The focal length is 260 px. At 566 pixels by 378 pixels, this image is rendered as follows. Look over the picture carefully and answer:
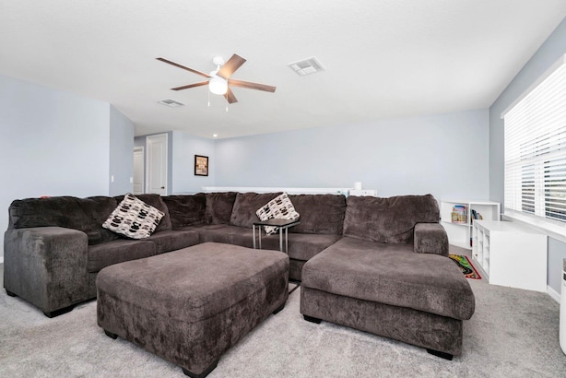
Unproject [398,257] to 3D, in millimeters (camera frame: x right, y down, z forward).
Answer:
(848, 505, 1916)

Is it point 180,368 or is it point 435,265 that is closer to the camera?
point 180,368

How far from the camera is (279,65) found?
3030 millimetres

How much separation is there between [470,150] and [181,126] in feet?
19.6

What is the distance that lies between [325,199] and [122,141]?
4.19m

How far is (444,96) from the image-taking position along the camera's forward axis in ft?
13.3

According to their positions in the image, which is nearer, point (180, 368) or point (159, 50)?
point (180, 368)

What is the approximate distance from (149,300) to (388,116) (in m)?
5.22

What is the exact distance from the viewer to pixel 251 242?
2.87 m

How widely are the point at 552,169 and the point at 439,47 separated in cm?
161

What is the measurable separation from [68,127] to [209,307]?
4206 mm

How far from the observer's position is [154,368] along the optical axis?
1.36 meters

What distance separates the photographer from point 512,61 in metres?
2.94

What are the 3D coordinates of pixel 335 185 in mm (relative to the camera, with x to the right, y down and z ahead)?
(1187, -72, 5958)

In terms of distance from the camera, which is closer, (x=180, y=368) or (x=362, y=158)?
(x=180, y=368)

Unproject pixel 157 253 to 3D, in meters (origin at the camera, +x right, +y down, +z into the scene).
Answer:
(-1.31, 0.67, 2.66)

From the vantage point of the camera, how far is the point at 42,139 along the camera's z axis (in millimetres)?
3648

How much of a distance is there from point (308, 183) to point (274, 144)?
54.4 inches

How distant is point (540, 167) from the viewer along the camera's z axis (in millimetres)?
2784

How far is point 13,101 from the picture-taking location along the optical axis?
3365mm

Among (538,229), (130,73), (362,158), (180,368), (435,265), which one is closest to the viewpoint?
(180,368)

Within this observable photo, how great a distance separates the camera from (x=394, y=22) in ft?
7.40

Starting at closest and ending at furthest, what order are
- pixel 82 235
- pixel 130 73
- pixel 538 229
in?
pixel 82 235, pixel 538 229, pixel 130 73
